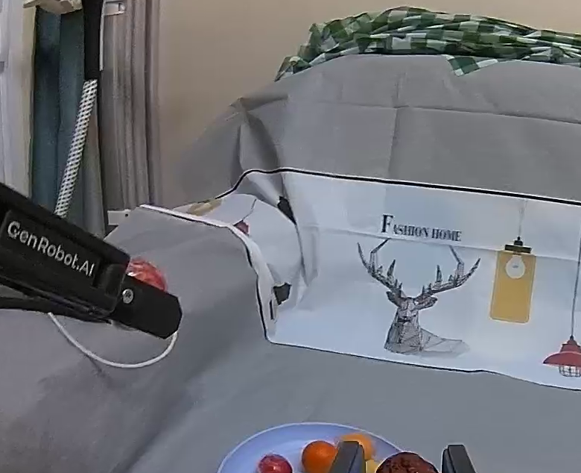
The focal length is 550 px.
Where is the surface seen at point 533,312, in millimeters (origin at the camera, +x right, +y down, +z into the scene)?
(357, 108, 762)

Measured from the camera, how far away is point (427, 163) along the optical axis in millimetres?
854

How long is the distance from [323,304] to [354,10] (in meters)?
0.576

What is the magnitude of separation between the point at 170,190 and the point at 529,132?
32.54 inches

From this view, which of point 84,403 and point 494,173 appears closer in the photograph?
point 84,403

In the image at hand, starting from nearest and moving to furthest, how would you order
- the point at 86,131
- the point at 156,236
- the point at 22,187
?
the point at 156,236 < the point at 86,131 < the point at 22,187

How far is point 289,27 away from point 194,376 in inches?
29.55

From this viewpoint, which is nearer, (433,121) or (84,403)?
(84,403)

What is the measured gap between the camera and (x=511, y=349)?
0.740 m

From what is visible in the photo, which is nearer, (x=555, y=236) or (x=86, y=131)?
(x=555, y=236)

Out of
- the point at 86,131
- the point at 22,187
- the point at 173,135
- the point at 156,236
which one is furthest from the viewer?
the point at 173,135

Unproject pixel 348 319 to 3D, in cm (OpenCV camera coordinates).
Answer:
(8.8, 12.5, 83.4)

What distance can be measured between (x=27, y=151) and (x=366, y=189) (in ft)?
2.400

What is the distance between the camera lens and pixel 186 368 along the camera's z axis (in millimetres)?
622

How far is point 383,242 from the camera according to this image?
2.834ft

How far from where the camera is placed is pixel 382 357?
756 mm

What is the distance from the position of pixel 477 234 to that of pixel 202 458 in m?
0.523

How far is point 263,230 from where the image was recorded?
2.728ft

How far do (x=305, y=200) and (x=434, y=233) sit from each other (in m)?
0.211

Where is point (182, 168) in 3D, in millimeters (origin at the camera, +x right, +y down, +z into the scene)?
(-210, -131, 1055)

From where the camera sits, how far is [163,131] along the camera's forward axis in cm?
129.3

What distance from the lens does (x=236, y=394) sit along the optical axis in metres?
0.673

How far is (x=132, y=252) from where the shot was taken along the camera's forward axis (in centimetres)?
68.4
